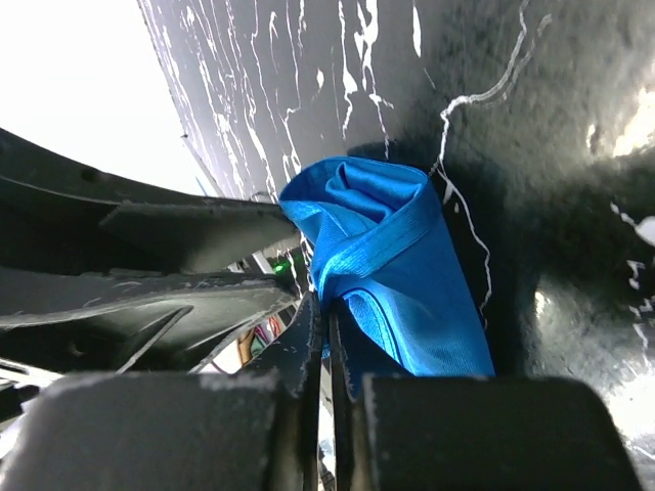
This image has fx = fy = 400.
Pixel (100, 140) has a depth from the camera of 58 cm.
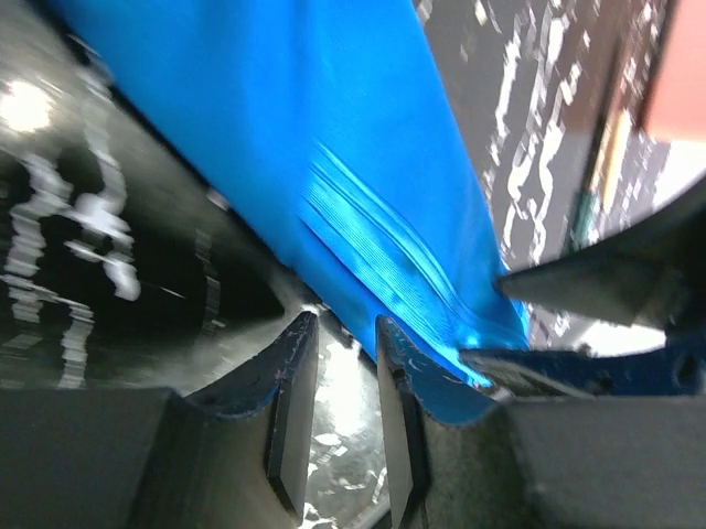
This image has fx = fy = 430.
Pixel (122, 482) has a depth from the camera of 3 cm.
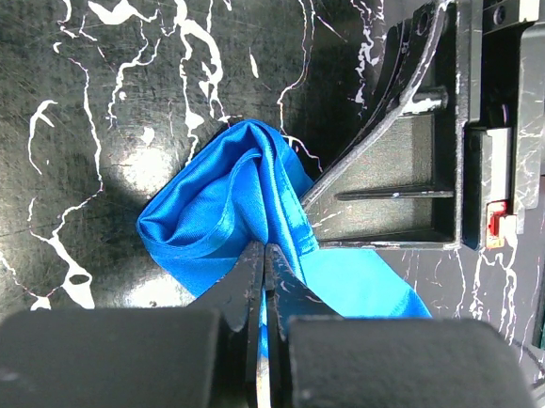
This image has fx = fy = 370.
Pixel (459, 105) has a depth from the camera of 14 cm.
